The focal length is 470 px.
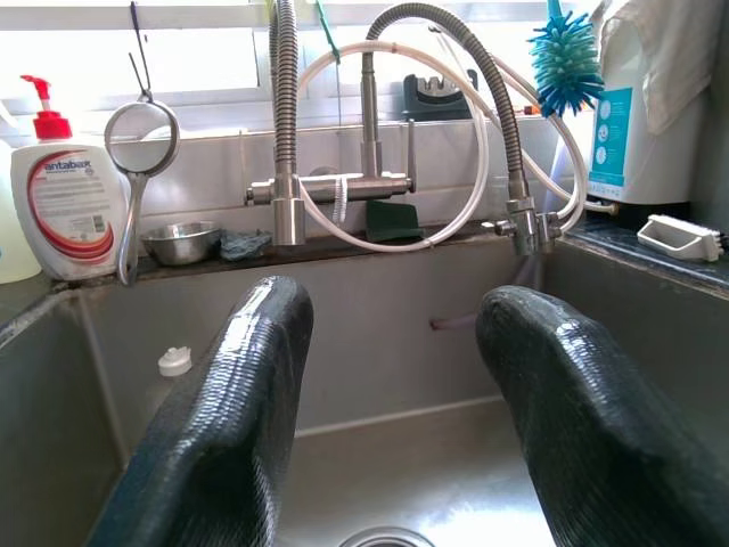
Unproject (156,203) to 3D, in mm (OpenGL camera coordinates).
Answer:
(-233, 72, -500)

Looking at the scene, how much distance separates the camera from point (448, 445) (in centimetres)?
53.3

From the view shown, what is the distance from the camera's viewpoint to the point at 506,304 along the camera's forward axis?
94 millimetres

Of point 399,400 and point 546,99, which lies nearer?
point 546,99

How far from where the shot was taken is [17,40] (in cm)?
48.8

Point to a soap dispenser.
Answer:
(63,201)

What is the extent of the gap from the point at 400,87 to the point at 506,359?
56.0 cm

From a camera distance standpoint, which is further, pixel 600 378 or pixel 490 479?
pixel 490 479

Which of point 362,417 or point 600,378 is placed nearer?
point 600,378

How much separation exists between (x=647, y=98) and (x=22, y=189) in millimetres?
604

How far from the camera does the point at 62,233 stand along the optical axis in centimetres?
44.0

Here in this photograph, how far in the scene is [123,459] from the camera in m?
0.495

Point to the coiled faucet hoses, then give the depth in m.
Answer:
(368, 96), 0.483 m

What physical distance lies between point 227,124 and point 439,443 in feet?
1.531

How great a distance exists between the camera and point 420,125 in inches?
21.20

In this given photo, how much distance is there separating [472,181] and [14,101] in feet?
1.612

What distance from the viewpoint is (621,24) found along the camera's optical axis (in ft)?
1.500

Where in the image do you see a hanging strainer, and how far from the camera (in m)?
[144, 144], 0.478 m

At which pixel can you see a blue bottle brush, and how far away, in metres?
[566,58], 0.411 metres

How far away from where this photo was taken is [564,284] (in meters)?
0.511

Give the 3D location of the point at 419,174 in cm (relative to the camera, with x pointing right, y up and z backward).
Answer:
(6.2, 11.3, -55.0)
